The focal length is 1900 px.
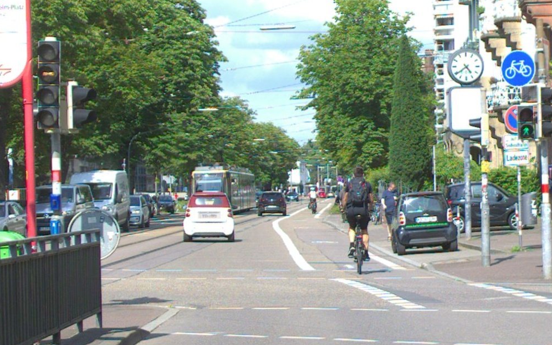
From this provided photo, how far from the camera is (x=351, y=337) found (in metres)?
19.0

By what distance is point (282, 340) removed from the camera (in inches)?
737

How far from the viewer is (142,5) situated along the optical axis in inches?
3063

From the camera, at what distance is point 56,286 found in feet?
53.1

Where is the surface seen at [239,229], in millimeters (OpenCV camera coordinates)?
(-1128, 1719, 58001)

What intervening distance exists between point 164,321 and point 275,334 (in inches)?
89.4

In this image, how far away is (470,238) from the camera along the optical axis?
46.9m

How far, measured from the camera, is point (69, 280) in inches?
663

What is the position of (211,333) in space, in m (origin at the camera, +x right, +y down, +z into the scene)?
(-0.66, 1.66, 19.74)

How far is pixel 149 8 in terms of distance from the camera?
8006 cm

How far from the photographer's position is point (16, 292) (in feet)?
47.0

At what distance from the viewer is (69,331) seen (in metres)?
17.0

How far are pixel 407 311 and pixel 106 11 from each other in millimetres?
52974

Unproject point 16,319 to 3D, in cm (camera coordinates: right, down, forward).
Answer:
(-194, 109, 1432)
